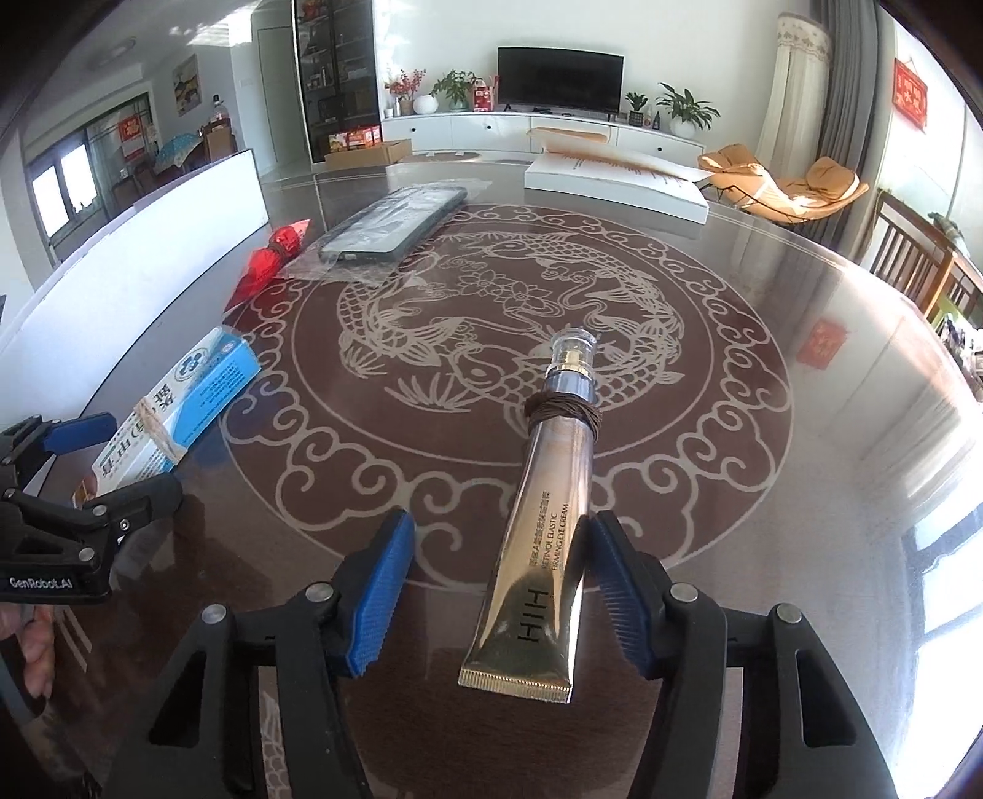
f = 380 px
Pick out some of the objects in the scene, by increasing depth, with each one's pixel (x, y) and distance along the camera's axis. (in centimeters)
1. gold cosmetic tube: [524, 644], 7.8 cm
2. red wrapped candy: [285, 243], 24.7 cm
3. white box: [678, 198], 31.3 cm
4. white vase: [679, 128], 177.2 cm
5. white vase: [427, 104], 209.7 cm
6. white tv cabinet: [495, 135], 216.0 cm
7. cardboard box: [384, 153], 216.4 cm

